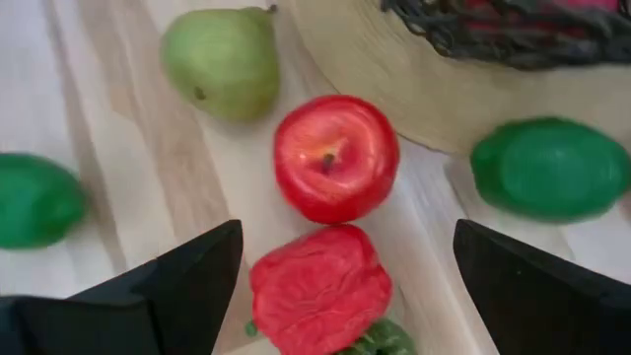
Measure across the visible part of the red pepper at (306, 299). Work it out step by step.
Physical size ≈ 7.7 cm
Edge pixels: (255, 326), (380, 263)
Apparent size = √((380 − 255)² + (326 − 263)²) = 140 px
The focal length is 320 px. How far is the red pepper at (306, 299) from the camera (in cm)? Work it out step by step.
Depth = focal length × physical size ÷ apparent size = 320 × 7.7 ÷ 140 = 17.6 cm
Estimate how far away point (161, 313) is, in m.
0.06
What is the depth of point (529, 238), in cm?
22.3
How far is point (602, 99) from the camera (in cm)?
23.1
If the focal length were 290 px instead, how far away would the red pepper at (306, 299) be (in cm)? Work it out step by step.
Depth = focal length × physical size ÷ apparent size = 290 × 7.7 ÷ 140 = 15.9 cm
